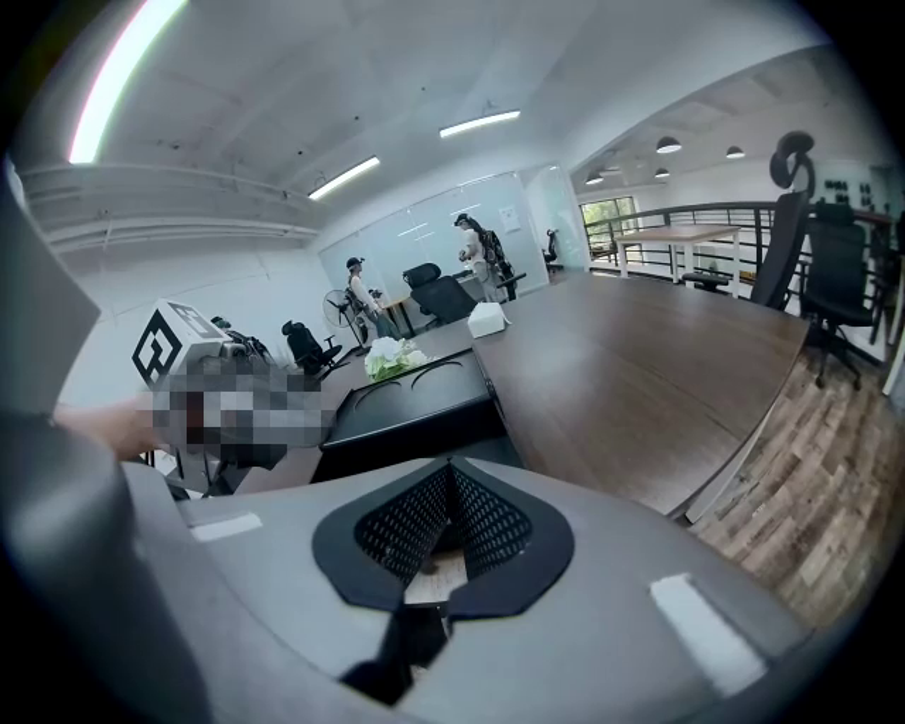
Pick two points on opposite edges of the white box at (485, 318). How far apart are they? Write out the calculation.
Actual size ≈ 10.4 cm
Endpoints: (467, 324), (503, 313)
Apparent size = √((503 - 467)² + (324 - 313)²) = 38 px
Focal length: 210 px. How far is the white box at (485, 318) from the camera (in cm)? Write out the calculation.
Distance from the camera = focal length · actual size / apparent size = 210 · 10.4 / 38 = 57.5 cm
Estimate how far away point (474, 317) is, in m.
0.598
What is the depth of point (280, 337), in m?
2.763
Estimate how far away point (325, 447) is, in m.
0.241
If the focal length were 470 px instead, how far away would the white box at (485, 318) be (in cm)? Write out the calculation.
Distance from the camera = focal length · actual size / apparent size = 470 · 10.4 / 38 = 128.6 cm
